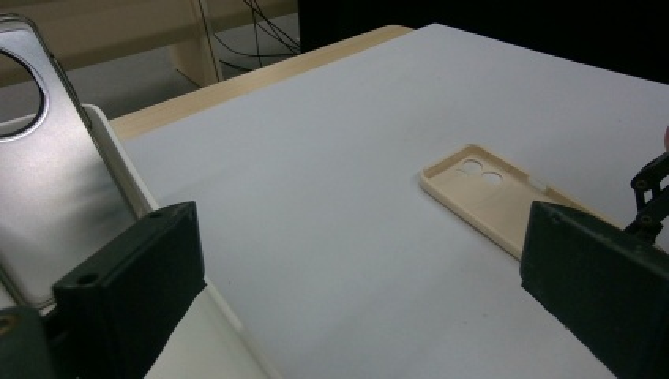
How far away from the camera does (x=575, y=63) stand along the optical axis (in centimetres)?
48.9

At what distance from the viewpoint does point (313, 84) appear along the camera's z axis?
45.5 cm

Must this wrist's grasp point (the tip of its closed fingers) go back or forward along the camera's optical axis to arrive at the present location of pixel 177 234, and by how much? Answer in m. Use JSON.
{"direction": "back", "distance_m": 0.036}

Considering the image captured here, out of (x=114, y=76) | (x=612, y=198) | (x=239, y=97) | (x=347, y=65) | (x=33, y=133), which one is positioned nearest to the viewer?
(x=33, y=133)

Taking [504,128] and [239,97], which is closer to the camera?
[504,128]

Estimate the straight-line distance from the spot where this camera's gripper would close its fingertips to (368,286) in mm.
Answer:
135

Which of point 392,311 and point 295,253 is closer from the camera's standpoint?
point 392,311

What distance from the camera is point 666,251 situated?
25.0cm

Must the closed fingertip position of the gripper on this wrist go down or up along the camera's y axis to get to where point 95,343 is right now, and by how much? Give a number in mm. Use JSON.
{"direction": "down", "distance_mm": 18}

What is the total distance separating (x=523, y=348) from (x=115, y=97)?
215.8 centimetres

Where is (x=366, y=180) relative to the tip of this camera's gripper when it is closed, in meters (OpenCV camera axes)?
(0.021, -0.016, 0.200)

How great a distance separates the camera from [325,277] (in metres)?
0.240

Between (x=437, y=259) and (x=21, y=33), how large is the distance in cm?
29.8

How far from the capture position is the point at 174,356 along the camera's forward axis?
19.7 cm

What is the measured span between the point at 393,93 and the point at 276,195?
22.2 cm

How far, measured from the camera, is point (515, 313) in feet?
0.717

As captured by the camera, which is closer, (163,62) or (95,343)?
(95,343)

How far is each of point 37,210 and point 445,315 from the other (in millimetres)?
264

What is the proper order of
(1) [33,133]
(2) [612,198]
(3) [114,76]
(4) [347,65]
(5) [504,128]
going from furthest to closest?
(3) [114,76] → (4) [347,65] → (5) [504,128] → (2) [612,198] → (1) [33,133]

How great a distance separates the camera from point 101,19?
1.303 m

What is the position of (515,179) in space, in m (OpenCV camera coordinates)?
(0.167, -0.010, 0.313)

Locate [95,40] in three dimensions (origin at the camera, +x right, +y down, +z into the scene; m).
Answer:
(-0.933, -0.586, 1.329)

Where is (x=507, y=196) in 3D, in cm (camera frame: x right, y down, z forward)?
(15.1, 0.6, 29.7)

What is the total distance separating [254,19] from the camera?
5.440 ft

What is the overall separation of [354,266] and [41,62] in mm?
234

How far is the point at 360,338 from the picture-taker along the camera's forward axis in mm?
208
